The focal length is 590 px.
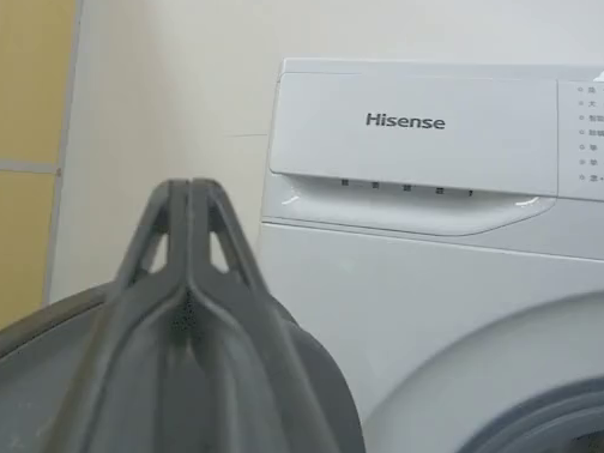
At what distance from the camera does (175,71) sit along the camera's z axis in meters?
1.016

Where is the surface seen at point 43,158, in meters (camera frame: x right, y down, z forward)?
(-0.462, -0.118, 0.993)

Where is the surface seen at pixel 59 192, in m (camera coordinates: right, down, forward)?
(-0.458, -0.061, 1.060)

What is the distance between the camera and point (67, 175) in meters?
1.057

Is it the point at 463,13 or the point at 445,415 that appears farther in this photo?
the point at 463,13

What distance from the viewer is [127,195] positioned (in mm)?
1037

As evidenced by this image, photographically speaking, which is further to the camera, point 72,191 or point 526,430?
point 72,191

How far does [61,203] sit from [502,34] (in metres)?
0.809

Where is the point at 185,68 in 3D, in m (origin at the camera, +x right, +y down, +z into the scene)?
(-0.207, -0.280, 1.012)

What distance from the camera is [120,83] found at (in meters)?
1.034

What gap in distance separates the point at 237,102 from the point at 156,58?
0.179 m

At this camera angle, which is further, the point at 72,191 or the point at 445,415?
the point at 72,191

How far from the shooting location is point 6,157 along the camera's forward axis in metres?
0.899

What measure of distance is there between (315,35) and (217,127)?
0.748 feet

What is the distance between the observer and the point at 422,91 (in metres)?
0.457

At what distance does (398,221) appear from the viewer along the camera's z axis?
1.485 ft

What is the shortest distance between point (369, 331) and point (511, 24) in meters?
0.664

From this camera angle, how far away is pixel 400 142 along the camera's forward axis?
1.489 feet

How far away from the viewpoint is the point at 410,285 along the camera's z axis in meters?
0.447

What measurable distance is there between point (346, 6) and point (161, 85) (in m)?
0.350

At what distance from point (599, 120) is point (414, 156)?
0.410ft
